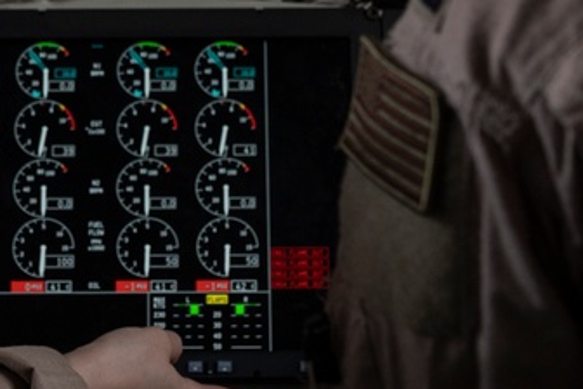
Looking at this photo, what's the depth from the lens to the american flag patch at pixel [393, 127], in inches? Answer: about 37.8 in
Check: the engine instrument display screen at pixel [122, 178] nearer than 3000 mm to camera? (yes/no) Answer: yes
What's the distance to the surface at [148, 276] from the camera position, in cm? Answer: about 158.7 cm
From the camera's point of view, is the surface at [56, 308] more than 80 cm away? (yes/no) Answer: yes
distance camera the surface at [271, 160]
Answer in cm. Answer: about 160.6 cm
